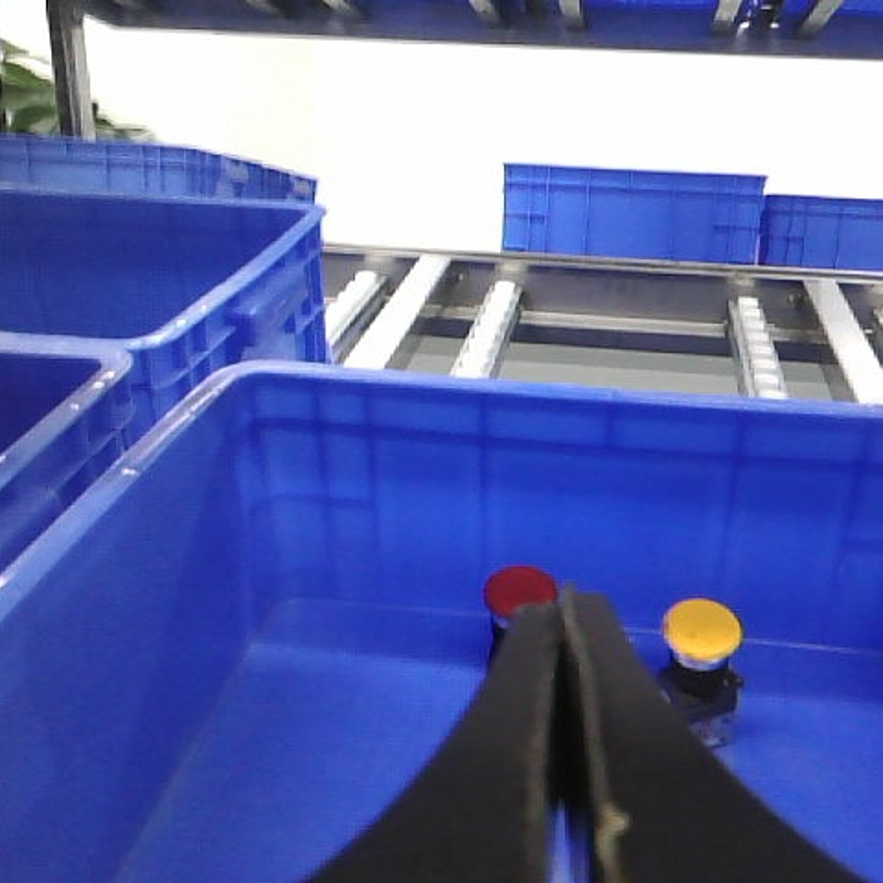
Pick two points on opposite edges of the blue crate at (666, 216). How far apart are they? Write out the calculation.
True size ≈ 37.9 cm
Opposite edges: (506, 208), (758, 220)
Size in pixels = √((758 − 506)² + (220 − 208)²) = 252 px
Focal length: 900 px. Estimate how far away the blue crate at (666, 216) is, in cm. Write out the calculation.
Depth = focal length × true size / size in pixels = 900 × 37.9 / 252 = 135.4 cm
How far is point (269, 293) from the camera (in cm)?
63.7
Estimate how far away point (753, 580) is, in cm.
50.6
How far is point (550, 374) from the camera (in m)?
1.01
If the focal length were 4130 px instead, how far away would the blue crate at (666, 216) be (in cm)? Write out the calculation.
Depth = focal length × true size / size in pixels = 4130 × 37.9 / 252 = 621.1 cm
